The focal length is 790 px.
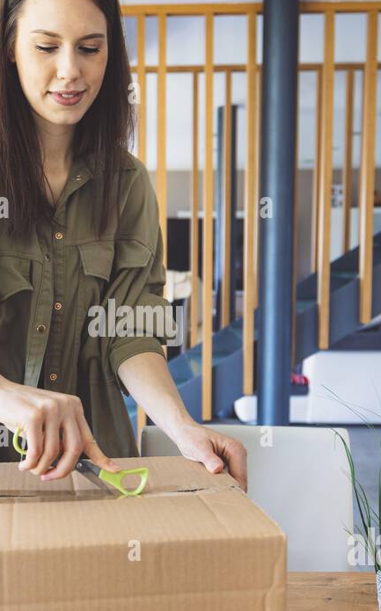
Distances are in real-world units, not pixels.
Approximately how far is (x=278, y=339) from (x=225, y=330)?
4.25ft

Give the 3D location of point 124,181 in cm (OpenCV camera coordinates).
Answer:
(-11, -21, 136)

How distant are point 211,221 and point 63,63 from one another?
2.94 m

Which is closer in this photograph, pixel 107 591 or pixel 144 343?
pixel 107 591

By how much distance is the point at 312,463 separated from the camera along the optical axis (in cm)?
154

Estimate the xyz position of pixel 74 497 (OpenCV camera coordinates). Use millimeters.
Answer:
(-107, 176, 712)

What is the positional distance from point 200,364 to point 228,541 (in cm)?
428

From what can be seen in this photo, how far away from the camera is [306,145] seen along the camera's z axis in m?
8.08

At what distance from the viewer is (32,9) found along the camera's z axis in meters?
1.17

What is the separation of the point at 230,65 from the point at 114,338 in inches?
143

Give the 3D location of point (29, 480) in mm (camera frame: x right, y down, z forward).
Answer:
(-160, 174, 767)

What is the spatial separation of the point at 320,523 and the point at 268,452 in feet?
0.55

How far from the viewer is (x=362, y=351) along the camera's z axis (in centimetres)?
598

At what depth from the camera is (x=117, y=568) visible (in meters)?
0.59

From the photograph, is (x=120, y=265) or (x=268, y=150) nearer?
(x=120, y=265)

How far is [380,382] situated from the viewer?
6.02 m

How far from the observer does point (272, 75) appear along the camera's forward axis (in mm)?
3927

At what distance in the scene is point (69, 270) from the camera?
4.17ft

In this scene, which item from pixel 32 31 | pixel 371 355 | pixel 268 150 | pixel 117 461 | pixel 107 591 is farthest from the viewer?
pixel 371 355

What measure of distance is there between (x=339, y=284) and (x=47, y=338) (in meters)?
4.32

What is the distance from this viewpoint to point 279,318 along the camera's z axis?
4025mm

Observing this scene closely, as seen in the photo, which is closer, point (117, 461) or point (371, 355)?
point (117, 461)

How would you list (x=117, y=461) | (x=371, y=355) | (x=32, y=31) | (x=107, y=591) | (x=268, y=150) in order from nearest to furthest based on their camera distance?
(x=107, y=591)
(x=117, y=461)
(x=32, y=31)
(x=268, y=150)
(x=371, y=355)
